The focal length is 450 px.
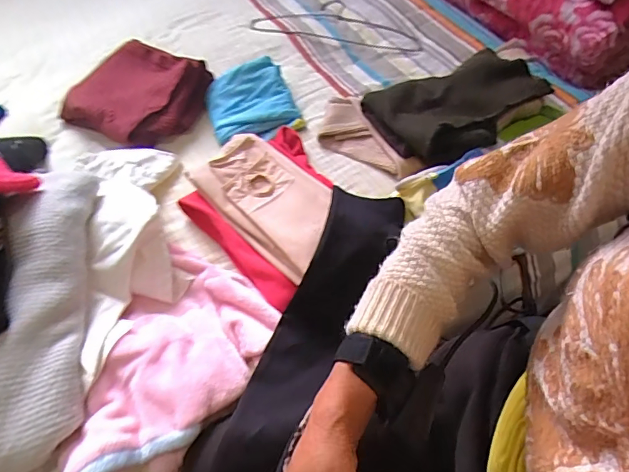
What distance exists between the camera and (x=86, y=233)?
2.004 feet

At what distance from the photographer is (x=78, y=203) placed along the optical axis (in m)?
0.607

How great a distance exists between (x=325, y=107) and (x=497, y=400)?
1.894 feet

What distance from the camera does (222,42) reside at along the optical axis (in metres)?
0.969

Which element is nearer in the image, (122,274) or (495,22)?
(122,274)

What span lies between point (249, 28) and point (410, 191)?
22.62 inches

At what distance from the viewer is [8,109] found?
838 millimetres

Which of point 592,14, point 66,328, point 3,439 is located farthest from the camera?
point 592,14

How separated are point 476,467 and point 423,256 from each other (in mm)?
219

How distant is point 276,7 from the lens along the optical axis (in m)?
0.990

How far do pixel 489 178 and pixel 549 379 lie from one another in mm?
158

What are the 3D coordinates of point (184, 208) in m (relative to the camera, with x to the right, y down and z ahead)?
(-0.202, -0.042, 0.705)

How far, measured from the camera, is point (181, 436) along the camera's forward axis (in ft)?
1.582

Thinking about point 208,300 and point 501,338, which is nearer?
point 501,338

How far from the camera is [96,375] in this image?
0.522 m

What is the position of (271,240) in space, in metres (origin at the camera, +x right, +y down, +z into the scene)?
(-0.060, 0.006, 0.631)

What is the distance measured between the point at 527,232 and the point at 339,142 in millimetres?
468

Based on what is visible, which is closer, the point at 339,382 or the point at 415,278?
the point at 339,382

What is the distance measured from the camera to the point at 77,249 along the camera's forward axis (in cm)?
58.7

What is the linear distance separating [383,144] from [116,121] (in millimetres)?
461

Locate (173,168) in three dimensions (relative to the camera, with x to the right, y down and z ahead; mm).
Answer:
(-237, -114, 759)

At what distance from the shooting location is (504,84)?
77.3 cm

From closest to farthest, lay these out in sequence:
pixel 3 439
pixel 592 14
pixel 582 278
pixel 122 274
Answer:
pixel 582 278, pixel 3 439, pixel 122 274, pixel 592 14
